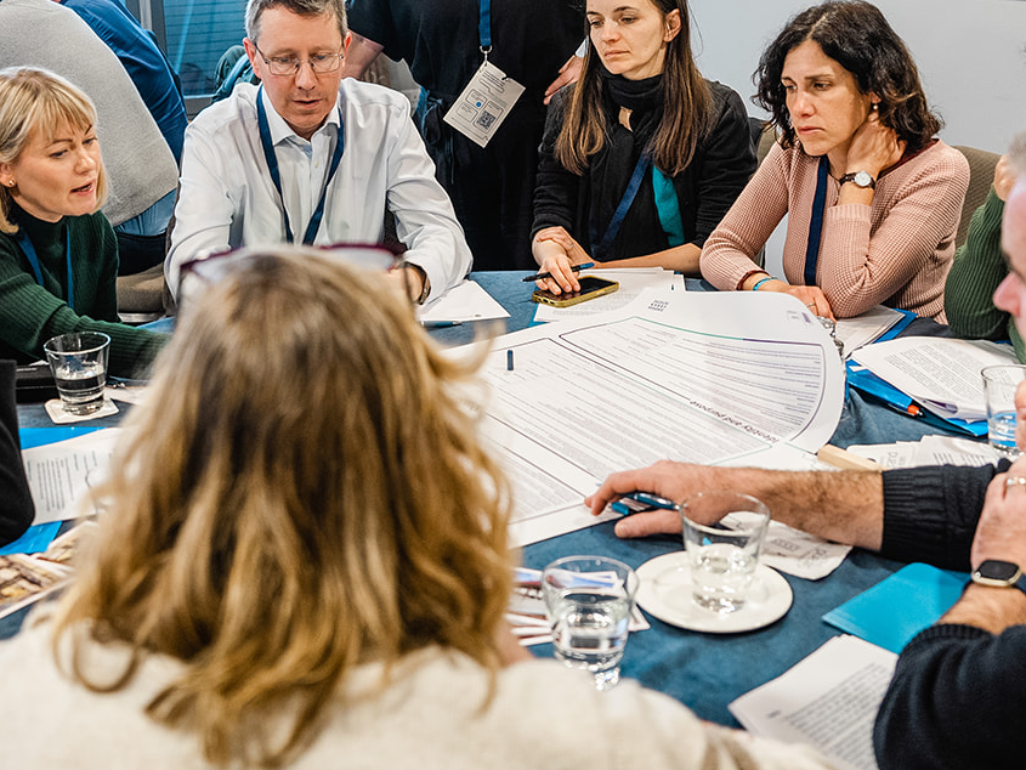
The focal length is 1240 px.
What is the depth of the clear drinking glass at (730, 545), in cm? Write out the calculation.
Edge pixels: (725, 492), (726, 614)
Real span: about 12.7 cm
Span in pixels = sqrt((726 - 725)^2 + (614 - 492)^2) = 122 px
Distance from the camera = focal length * real span / span in pixels = 1240 * 12.7 / 122 = 129.1 cm
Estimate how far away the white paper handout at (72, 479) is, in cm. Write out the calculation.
Edge pixels: (21, 454), (120, 434)
Real span: about 13.3 cm
Span in pixels = sqrt((120 - 21)^2 + (454 - 434)^2) = 101 px
Distance from the camera = focal length * real span / span in pixels = 1240 * 13.3 / 101 = 163.3 cm
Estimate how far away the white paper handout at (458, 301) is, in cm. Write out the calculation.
Edge pixels: (418, 317), (503, 307)
Real span: about 16.0 cm
Span in pixels = sqrt((503 - 418)^2 + (317 - 307)^2) = 86 px
Distance from the camera = focal length * real span / span in pixels = 1240 * 16.0 / 86 = 230.7 cm
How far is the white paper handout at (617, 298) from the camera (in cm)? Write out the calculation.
Edge pixels: (537, 304), (684, 277)
Real span: about 28.6 cm
Span in pixels = sqrt((684 - 537)^2 + (304 - 277)^2) = 149 px
Distance from the camera = focal length * real span / span in pixels = 1240 * 28.6 / 149 = 238.0 cm
